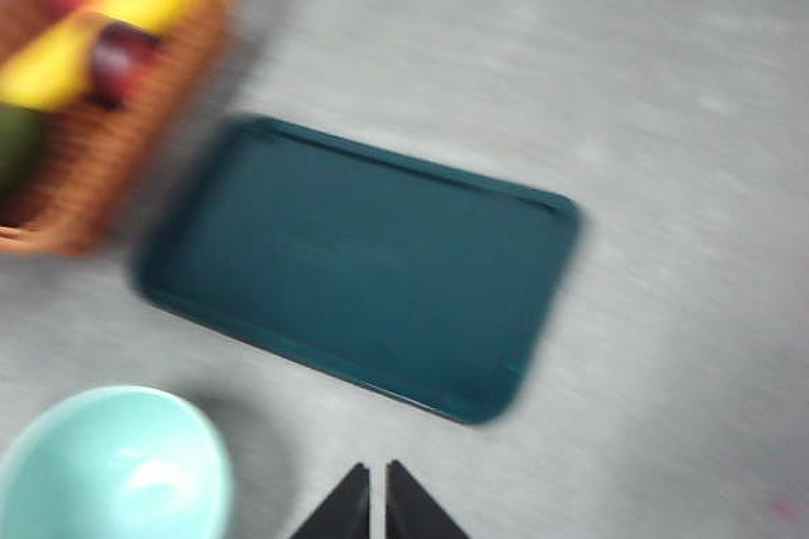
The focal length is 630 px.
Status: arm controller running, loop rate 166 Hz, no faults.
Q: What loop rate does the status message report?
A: The reported loop rate is 166 Hz.
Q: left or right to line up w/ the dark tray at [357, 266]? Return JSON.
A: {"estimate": "left"}
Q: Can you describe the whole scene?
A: A dark teal rectangular tray lies empty on a grey surface, with a brown basket of what looks like fruit at the top left and a pale mint-green bowl at the bottom left. The dark tips of a gripper show at the bottom edge, and the picture is somewhat blurred.
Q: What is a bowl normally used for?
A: A bowl is normally used for holding food or liquids.
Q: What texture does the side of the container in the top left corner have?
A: A woven, wicker-like texture
